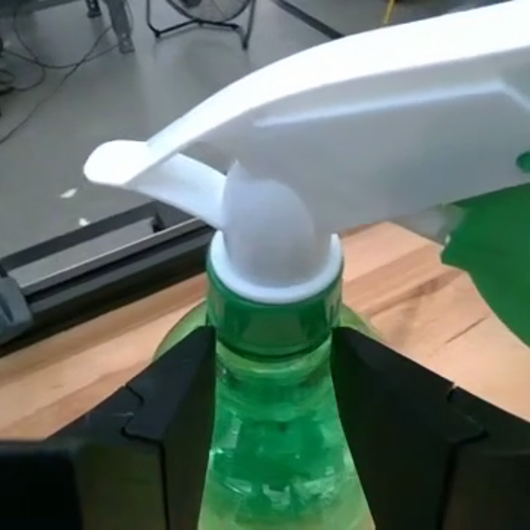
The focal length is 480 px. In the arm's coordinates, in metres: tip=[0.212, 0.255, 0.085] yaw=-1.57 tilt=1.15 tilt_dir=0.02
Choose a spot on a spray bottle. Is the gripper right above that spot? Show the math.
Spray bottle: at (401, 125)
Spot straight below the gripper: (278, 353)
Gap right in the picture: about 0.020 m
Gap up in the picture: about 0.005 m
Picture right, in the arm's axes = (cos(yaw), sin(yaw)) = (cos(-1.57), sin(-1.57)) = (0.001, -1.000)
Picture up, in the arm's axes = (-sin(yaw), cos(yaw)) = (1.000, 0.001)
Move = gap right * picture right + gap up * picture up = 0.020 * (0.001, -1.000) + 0.005 * (1.000, 0.001) = (0.005, -0.020) m
Target = tip + move = (0.212, 0.255) + (0.005, -0.020) = (0.217, 0.235) m
Distance to move = sqrt(0.005^2 + (-0.020)^2) = 0.021 m
Lined up (within 0.02 m)? 0.021 >= 0.02, so no
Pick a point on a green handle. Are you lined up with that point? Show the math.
Green handle: at (496, 240)
Spot straight below the gripper: (278, 353)
Gap right in the picture: about 0.045 m
Gap up in the picture: about 0.009 m
Picture right, in the arm's axes = (cos(yaw), sin(yaw)) = (cos(-1.57), sin(-1.57)) = (0.001, -1.000)
Picture up, in the arm's axes = (-sin(yaw), cos(yaw)) = (1.000, 0.001)
Move = gap right * picture right + gap up * picture up = 0.045 * (0.001, -1.000) + 0.009 * (1.000, 0.001) = (0.009, -0.045) m
Target = tip + move = (0.212, 0.255) + (0.009, -0.045) = (0.221, 0.210) m
Distance to move = sqrt(0.009^2 + (-0.045)^2) = 0.046 m
Lined up (within 0.02 m)? 0.046 >= 0.02, so no
